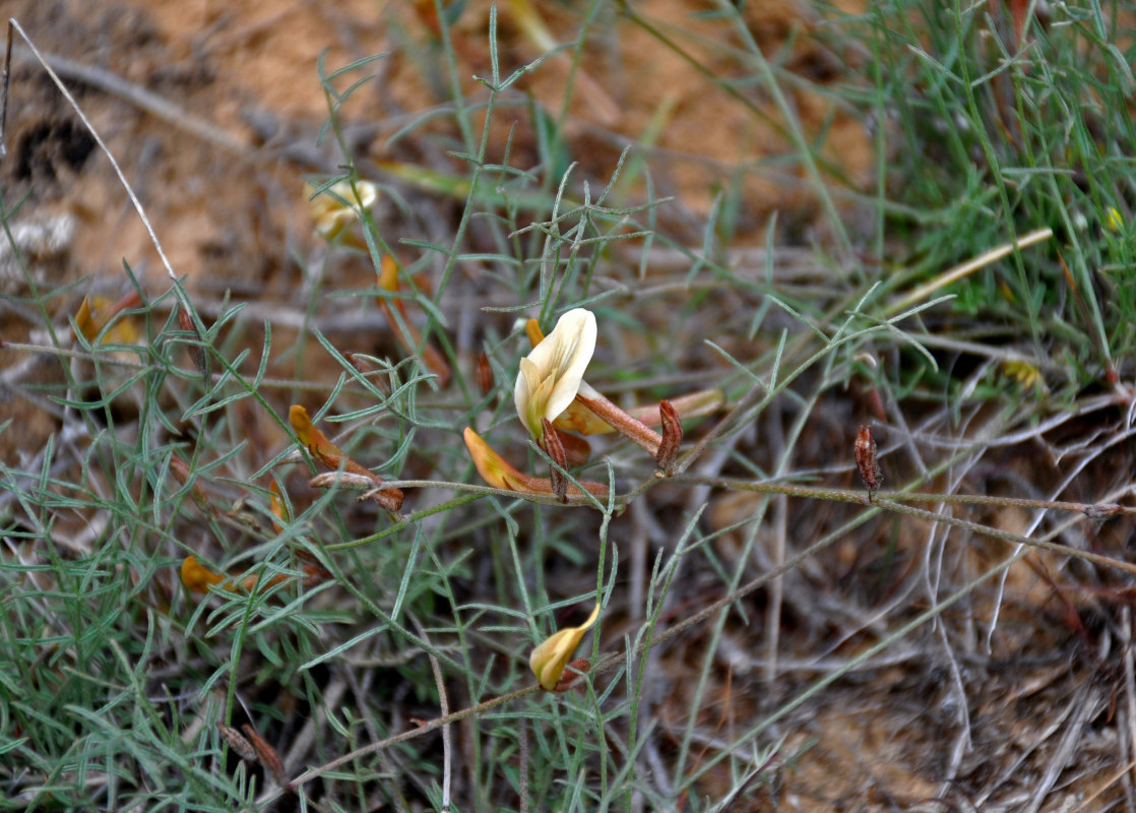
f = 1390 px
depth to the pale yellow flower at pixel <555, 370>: 9 inches
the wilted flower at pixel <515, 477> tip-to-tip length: 1 inch
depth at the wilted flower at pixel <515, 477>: 9 inches
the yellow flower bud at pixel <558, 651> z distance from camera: 8 inches
